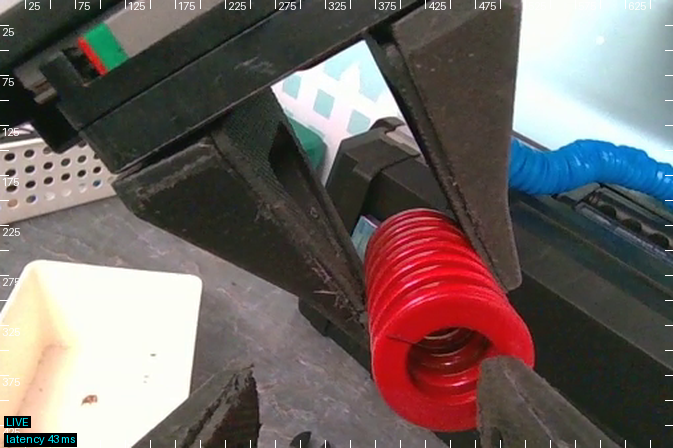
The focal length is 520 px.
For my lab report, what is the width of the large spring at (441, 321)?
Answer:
0.029 m
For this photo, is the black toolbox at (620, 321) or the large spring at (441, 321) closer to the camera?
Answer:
the large spring
